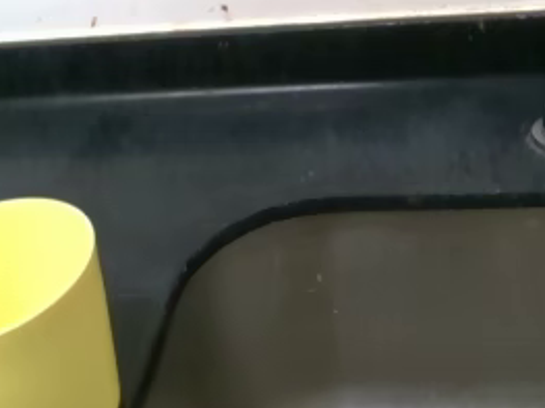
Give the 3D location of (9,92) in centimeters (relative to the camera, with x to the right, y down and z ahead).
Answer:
(-19.6, -8.4, 50.2)

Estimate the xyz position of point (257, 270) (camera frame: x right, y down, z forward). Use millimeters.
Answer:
(-7, 33, 344)

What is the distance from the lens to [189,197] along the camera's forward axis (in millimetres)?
376

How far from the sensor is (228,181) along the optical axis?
0.385 meters

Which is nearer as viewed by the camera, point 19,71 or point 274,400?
point 274,400

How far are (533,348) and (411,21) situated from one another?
0.754 ft

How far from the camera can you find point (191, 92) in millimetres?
481

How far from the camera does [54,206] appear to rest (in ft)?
0.835

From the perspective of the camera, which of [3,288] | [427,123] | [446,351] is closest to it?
[3,288]

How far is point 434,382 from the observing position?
0.336 meters

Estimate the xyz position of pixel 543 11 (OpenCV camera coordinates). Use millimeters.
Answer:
(182, -129, 443)

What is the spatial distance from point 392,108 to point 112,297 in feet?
0.714

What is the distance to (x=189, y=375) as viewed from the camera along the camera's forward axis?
305 mm

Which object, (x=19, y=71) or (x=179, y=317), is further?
(x=19, y=71)

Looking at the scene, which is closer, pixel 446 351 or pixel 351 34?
pixel 446 351

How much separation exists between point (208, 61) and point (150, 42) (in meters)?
0.043

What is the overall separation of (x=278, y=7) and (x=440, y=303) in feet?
0.818

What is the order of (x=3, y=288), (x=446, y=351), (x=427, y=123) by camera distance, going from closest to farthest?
(x=3, y=288) < (x=446, y=351) < (x=427, y=123)

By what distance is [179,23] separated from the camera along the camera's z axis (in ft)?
1.605

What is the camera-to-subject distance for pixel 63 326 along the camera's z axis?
0.706ft

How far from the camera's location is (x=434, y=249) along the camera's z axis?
0.330 m

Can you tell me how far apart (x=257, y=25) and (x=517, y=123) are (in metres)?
0.187

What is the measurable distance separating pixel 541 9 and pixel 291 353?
28.5 centimetres
